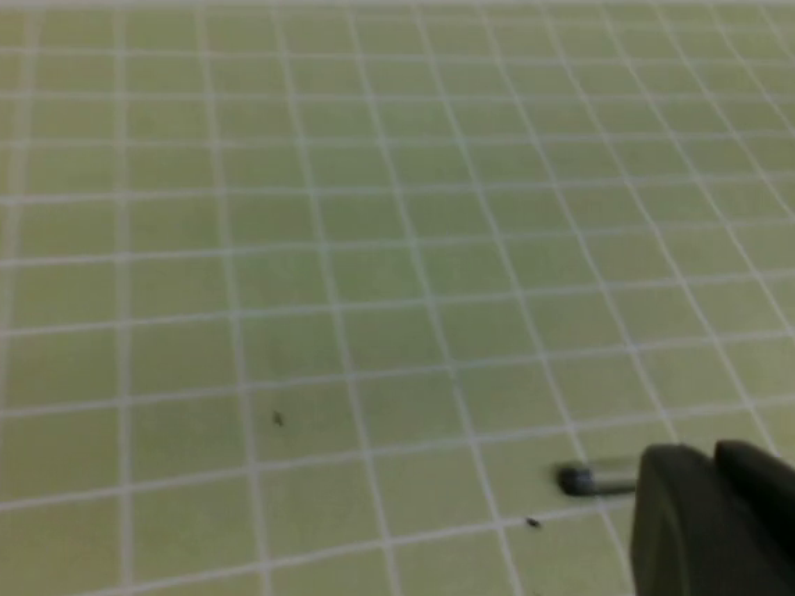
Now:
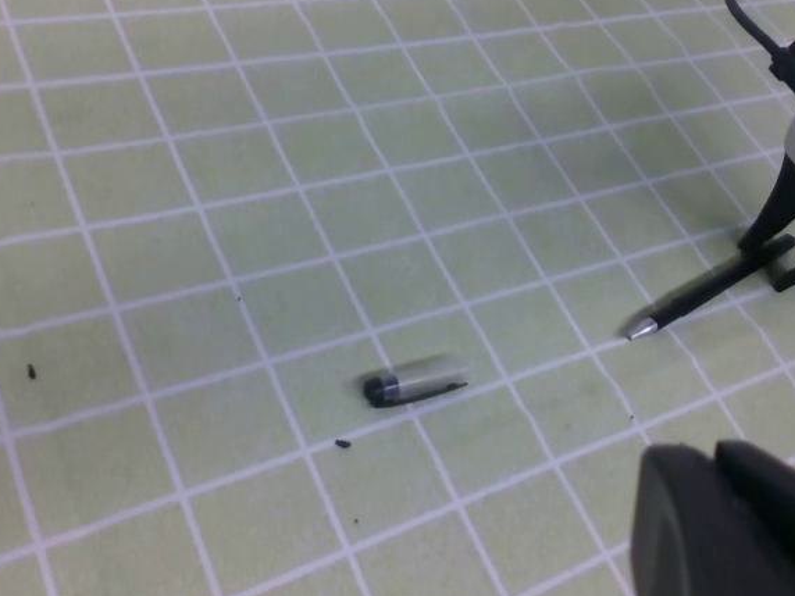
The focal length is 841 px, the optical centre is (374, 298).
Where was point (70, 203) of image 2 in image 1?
[326, 286]
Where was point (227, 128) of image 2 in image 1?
[460, 238]
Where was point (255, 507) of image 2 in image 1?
[447, 565]
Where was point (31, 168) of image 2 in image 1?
[301, 256]
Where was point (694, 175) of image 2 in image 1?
out of view
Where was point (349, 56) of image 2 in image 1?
[576, 185]
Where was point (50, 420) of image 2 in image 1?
[290, 457]
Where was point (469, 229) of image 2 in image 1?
[675, 349]
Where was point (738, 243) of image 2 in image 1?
out of view
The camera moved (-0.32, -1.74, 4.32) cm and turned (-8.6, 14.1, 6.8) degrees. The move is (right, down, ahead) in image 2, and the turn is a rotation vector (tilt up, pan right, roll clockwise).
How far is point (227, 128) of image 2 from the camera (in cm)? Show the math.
In image 1: (460, 238)
Lens distortion: small
With the camera's turn undone = (460, 238) rotated by (8.6, -14.1, -6.8) degrees = (236, 110)
Shift in y = 110 - 128 = -18 px
Pixels from centre = 110 - 298 = -188 px
Depth = (focal length * move down - pixels from centre * move ahead) / shift = (841 * (-1.74) - (-188) * 4.32) / (-18) = (-1463.34 - (-812.16)) / (-18) = -651.18 / (-18) = 36.2 cm
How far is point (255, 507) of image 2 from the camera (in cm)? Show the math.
In image 1: (447, 565)
Lens distortion: small
With the camera's turn undone = (447, 565) rotated by (8.6, -14.1, -6.8) degrees = (263, 434)
Shift in y = 434 - 507 = -73 px
Pixels from centre = 434 - 298 = 136 px
Depth = (focal length * move down - pixels from centre * move ahead) / shift = (841 * (-1.74) - 136 * 4.32) / (-73) = (-1463.34 - 587.52) / (-73) = -2050.86 / (-73) = 28.1 cm
